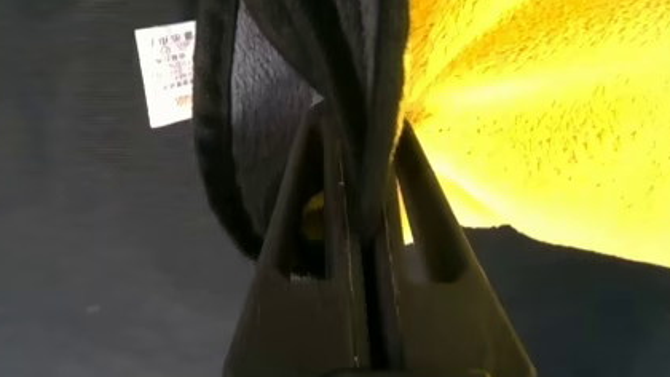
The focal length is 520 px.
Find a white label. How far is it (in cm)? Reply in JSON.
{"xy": [163, 40], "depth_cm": 14.6}
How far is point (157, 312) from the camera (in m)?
0.20
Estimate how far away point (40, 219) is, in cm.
18.1
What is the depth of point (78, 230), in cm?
18.2
